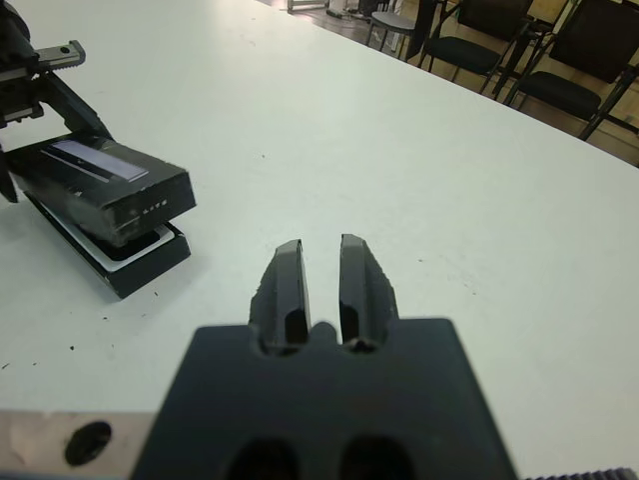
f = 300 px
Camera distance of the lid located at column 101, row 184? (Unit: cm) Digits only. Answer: 16.4
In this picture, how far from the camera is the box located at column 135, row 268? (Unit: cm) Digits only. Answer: 17.7
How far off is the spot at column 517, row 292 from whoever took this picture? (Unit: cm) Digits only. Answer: 23.8
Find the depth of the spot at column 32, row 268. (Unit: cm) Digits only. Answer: 18.4
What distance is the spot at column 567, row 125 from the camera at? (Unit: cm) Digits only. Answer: 234.1
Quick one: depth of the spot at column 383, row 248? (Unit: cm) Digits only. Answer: 24.7
